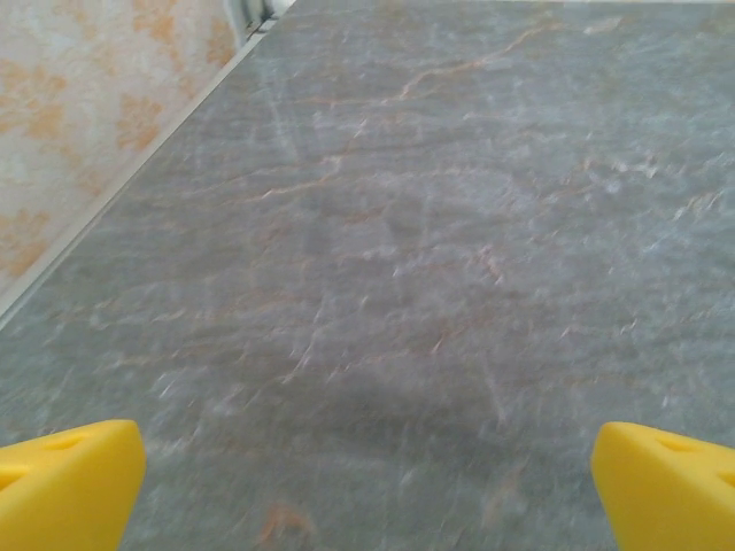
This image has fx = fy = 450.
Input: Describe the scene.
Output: A grey, marble-look surface with pale and brownish veins fills most of the view. At the upper left is a pale wall with an orange floral pattern. Two yellow gripper fingers show at the lower left and lower right corners, with nothing between them.
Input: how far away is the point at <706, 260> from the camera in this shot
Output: approx. 20.4cm
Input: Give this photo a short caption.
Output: Yellow gripper fingers over a bare marble-look surface
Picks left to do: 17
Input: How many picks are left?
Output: 17 picks
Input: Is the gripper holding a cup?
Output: No, it's holding nothing.
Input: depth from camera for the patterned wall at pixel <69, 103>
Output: approx. 31.0cm
